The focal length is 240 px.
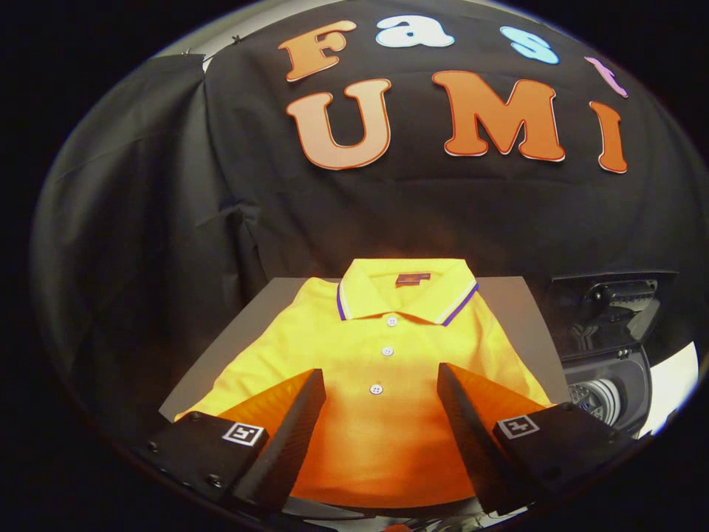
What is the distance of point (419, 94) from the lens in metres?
0.455

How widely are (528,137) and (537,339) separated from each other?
626 millimetres

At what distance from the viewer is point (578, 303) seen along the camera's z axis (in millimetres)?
589

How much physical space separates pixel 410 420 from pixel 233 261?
2.587ft

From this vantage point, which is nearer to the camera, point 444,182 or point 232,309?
point 444,182

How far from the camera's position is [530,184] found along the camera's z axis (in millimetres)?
500

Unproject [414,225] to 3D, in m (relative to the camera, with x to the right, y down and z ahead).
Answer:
(0.178, -0.139, 0.689)

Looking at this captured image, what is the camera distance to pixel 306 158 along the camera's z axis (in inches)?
25.74

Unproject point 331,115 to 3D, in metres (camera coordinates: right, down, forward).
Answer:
(-0.081, -0.497, 0.552)

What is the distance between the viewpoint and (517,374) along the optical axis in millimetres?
142

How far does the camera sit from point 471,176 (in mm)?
555

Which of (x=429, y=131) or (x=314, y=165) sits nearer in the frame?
(x=429, y=131)

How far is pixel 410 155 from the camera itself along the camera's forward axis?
574 mm

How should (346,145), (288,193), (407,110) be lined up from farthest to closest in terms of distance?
(288,193) → (346,145) → (407,110)

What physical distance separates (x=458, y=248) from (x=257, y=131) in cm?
78.6

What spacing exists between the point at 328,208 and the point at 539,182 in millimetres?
663

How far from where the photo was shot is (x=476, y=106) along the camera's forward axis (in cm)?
42.7

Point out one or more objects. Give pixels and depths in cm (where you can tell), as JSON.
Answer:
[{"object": "washing machine", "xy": [611, 376]}, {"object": "grey table", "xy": [527, 310], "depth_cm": 23.3}, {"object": "folded yellow polo shirt", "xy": [379, 355], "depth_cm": 19.9}]
